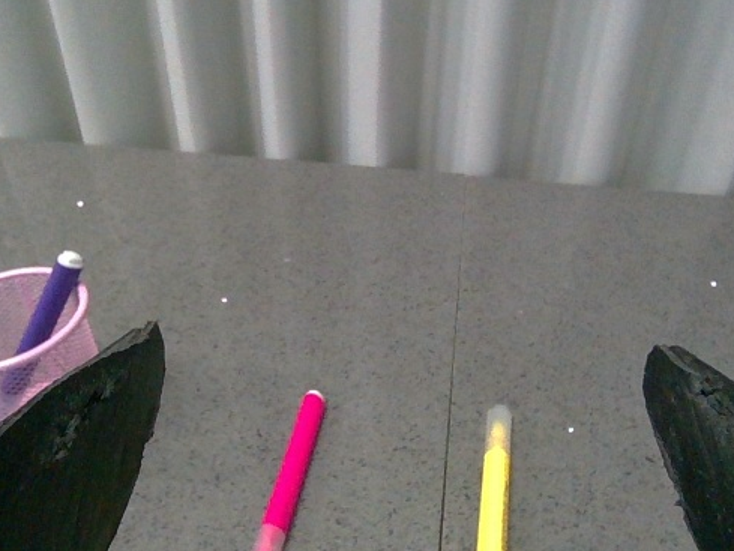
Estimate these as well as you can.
1. If this photo were printed mirror-reversed across a two-page spread, which page would the cup at (5, 341) be on, left or right?
A) left B) right
B
2. With the camera looking straight north, which compass direction, east or west, leads from the cup at (5, 341) toward the pink pen at (290, 470)?
A) east B) west
A
